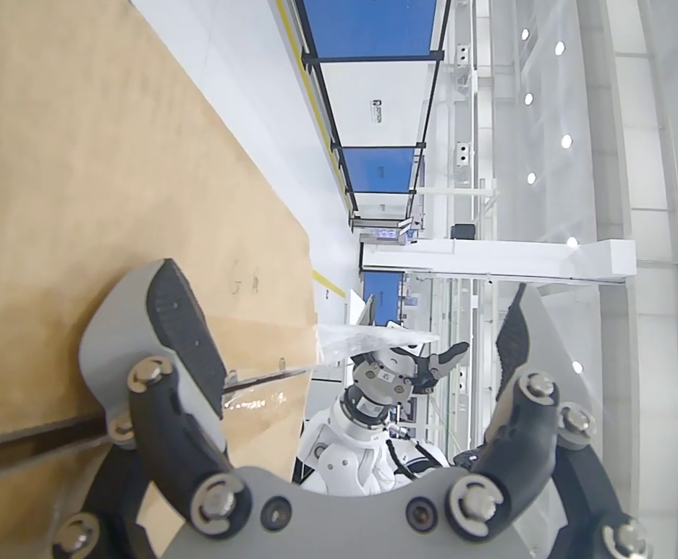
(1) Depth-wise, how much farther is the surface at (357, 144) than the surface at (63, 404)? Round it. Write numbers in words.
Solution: Three hundred ninety-seven centimetres
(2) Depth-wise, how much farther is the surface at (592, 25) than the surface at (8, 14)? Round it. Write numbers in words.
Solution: Four hundred forty-eight centimetres
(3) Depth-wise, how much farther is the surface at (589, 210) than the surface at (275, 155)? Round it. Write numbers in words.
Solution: Two hundred thirty-one centimetres
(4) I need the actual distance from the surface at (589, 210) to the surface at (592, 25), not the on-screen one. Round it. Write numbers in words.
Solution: Two hundred seventy-three centimetres
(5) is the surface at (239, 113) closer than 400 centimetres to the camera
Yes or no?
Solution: Yes
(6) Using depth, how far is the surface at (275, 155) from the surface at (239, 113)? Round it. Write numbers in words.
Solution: Sixty centimetres
